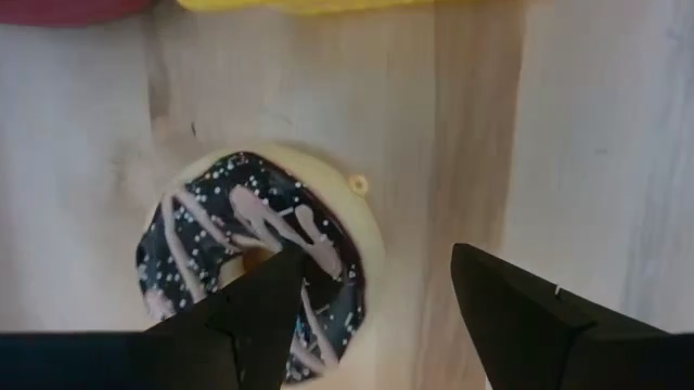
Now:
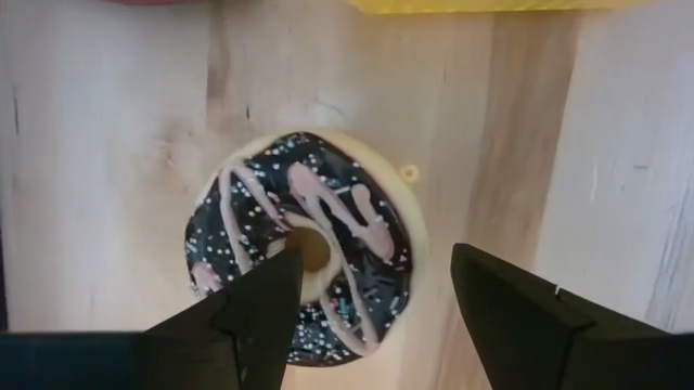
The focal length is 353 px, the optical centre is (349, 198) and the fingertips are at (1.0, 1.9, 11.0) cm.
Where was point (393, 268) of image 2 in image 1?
[343, 284]
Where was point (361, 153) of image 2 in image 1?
[305, 170]
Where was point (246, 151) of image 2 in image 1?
[188, 174]
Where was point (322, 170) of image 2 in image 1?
[264, 192]
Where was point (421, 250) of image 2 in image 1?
[375, 262]
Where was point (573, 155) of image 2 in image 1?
[529, 147]
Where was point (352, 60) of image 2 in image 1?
[294, 65]
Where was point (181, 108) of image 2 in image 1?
[127, 130]
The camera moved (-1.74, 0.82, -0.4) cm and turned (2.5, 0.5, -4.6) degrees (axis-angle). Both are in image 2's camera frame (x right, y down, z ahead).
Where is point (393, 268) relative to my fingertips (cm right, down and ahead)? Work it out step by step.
Match in image 1: (343, 284)
Lens distortion: small
With the camera's turn undone = (343, 284) rotated by (-2.5, -0.5, 4.6) degrees = (332, 300)
Disparity in x = 332 - 393 = -61 px
Pixels from centre = 332 - 349 = -17 px
Depth = (focal length · move right - pixels from centre · move ahead) / disparity = (353 · (-1.74) - (-17) · (-0.4)) / (-61) = (-614.22 - 6.8) / (-61) = -621.02 / (-61) = 10.2 cm
Right of the camera = (x - centre x) · depth / focal length = (393 - 349) · 10.2 / 353 = 1.3 cm
Down from the camera = (y - centre y) · depth / focal length = (268 - 198) · 10.2 / 353 = 2.0 cm
From the fingertips = (right, down, depth) - fingertips = (1.3, 2.0, 10.2) - (1.0, 1.9, 11.0) = (0.3, 0.1, -0.8) cm
Between the fingers? yes
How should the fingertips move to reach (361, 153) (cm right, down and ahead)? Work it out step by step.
Match in image 1: (305, 170)
Lens distortion: small
With the camera's turn undone = (305, 170) rotated by (-2.5, -0.5, 4.6) degrees = (304, 182)
Disparity in x = 304 - 361 = -57 px
Pixels from centre = 304 - 349 = -45 px
Depth = (focal length · move right - pixels from centre · move ahead) / disparity = (353 · (-1.74) - (-45) · (-0.4)) / (-57) = (-614.22 - 18) / (-57) = -632.22 / (-57) = 11.1 cm
Right of the camera = (x - centre x) · depth / focal length = (361 - 349) · 11.1 / 353 = 0.4 cm
Down from the camera = (y - centre y) · depth / focal length = (153 - 198) · 11.1 / 353 = -1.4 cm
From the fingertips = (right, down, depth) - fingertips = (0.4, -1.4, 11.1) - (1.0, 1.9, 11.0) = (-0.6, -3.3, 0.1) cm
Between the fingers? no
